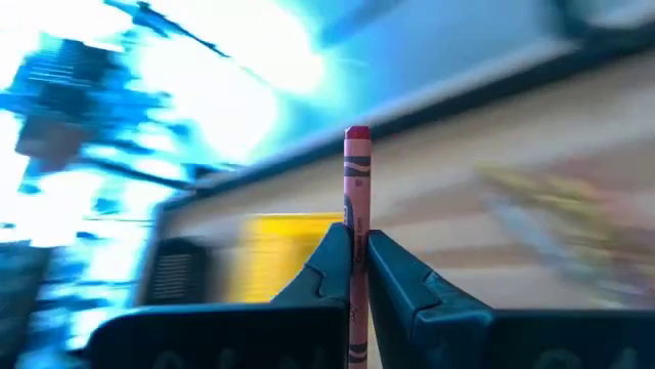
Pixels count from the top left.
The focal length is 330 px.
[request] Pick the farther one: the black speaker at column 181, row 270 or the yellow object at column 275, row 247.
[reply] The black speaker is the more distant one.
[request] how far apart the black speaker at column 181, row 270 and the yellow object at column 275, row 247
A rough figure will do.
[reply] ~0.27 metres
